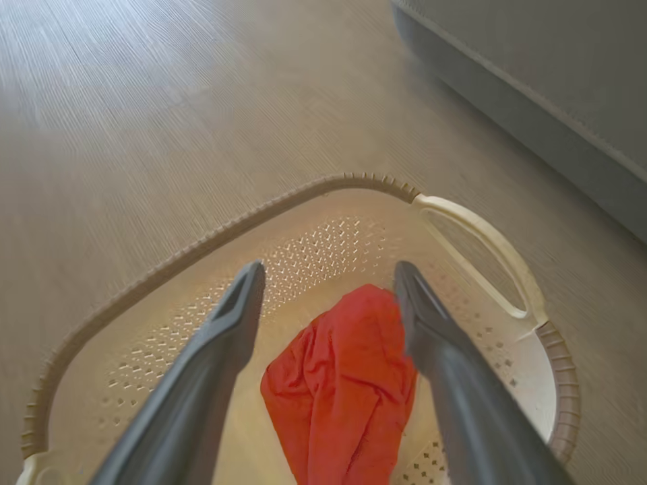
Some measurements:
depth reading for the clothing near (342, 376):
275 millimeters
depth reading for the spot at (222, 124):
470 millimeters
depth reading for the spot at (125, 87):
513 millimeters
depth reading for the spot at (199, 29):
565 millimeters
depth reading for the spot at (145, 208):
419 millimeters
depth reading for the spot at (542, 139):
351 millimeters
